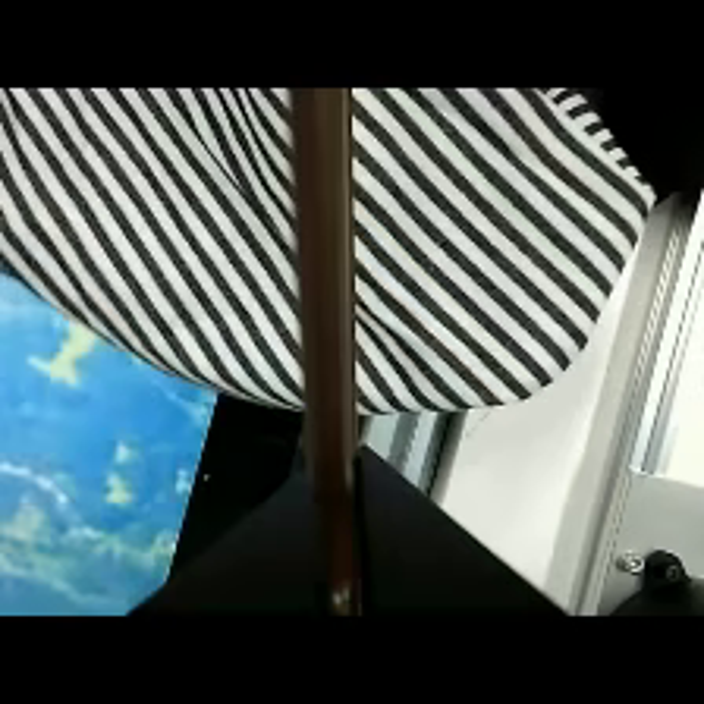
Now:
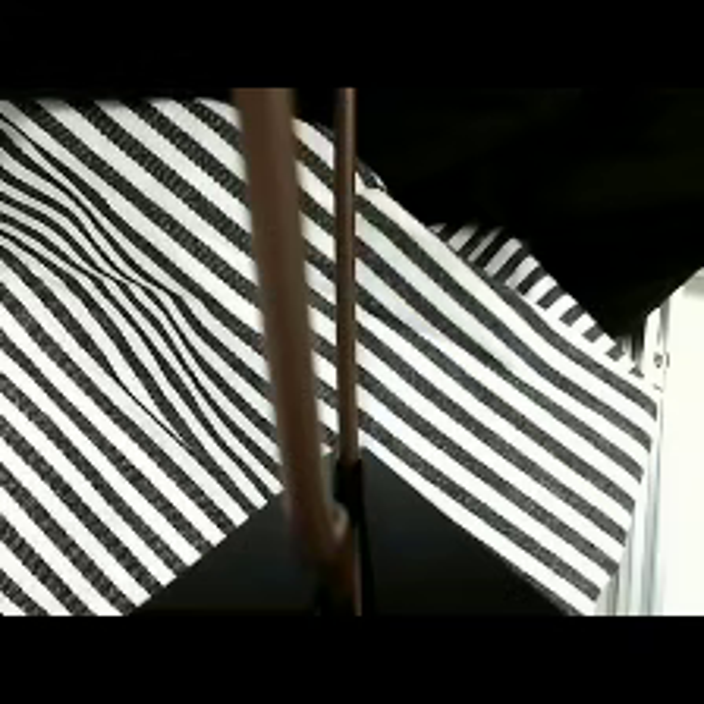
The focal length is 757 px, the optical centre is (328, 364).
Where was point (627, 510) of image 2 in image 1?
[601, 290]
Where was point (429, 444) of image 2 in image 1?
[434, 206]
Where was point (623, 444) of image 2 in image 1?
[607, 232]
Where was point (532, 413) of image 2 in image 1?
[530, 194]
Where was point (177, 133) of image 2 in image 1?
out of view
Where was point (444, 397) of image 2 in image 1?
[453, 168]
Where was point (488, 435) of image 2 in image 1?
[487, 206]
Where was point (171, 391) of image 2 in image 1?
[237, 145]
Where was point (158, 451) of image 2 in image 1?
[223, 194]
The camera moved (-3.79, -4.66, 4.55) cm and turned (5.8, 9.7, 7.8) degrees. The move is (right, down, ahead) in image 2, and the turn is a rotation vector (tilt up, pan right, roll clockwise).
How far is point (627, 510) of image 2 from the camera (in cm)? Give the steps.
Match in image 1: (601, 290)
Lens distortion: small
With the camera's turn undone = (601, 290) rotated by (-5.8, -9.7, -7.8) degrees = (456, 342)
Shift in x = 456 − 627 = -171 px
Pixels from centre = 456 − 328 = 128 px
Depth = (focal length × move right − pixels from centre × move ahead) ÷ shift = (757 × (-3.79) − 128 × 4.55) ÷ (-171) = (-2869.03 − 582.4) ÷ (-171) = -3451.43 ÷ (-171) = 20.2 cm
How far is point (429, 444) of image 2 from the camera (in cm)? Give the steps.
Match in image 1: (434, 206)
Lens distortion: small
With the camera's turn undone = (434, 206) rotated by (-5.8, -9.7, -7.8) degrees = (288, 281)
Shift in y = 281 − 444 = -163 px
Pixels from centre = 281 − 364 = -83 px
Depth = (focal length × move down − pixels from centre × move ahead) ÷ shift = (757 × (-4.66) − (-83) × 4.55) ÷ (-163) = (-3527.62 − (-377.65)) ÷ (-163) = -3149.97 ÷ (-163) = 19.3 cm
